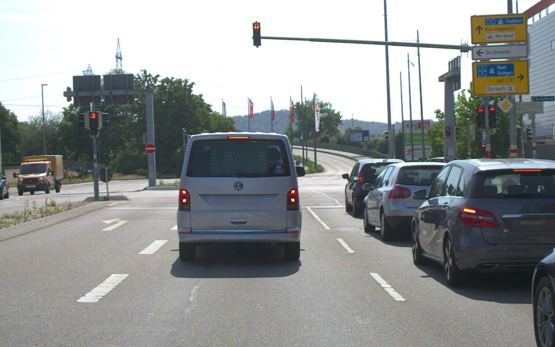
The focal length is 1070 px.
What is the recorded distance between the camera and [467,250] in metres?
12.8

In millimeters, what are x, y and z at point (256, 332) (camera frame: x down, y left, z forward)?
(1421, 192, 9623)

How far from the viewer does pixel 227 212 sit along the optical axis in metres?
15.7

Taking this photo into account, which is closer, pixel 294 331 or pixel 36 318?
pixel 294 331

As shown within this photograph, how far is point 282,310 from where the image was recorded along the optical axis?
11.1m

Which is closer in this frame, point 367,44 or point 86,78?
point 367,44

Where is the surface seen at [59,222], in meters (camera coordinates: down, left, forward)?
(1.15, 5.18, 25.43)

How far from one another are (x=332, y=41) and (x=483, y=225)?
25.9 meters

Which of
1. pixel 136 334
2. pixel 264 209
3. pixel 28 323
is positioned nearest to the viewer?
pixel 136 334

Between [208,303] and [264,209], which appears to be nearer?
[208,303]

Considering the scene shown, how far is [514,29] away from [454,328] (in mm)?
29305

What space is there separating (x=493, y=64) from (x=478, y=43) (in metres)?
2.48

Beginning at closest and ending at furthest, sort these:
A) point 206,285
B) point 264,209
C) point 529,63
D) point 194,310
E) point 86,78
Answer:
point 194,310
point 206,285
point 264,209
point 529,63
point 86,78

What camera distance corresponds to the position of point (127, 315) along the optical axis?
35.0ft

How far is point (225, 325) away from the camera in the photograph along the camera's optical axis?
10.1m

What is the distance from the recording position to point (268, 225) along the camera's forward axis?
15.6 meters

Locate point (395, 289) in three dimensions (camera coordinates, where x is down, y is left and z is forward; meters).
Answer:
(1.38, -1.41, 12.83)

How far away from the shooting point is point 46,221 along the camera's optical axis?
24697mm

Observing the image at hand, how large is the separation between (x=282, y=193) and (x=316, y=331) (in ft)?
19.9

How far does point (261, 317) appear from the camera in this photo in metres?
10.5

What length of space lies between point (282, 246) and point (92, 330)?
21.2ft

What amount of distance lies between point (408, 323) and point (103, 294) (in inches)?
157

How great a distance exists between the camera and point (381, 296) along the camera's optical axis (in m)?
12.2
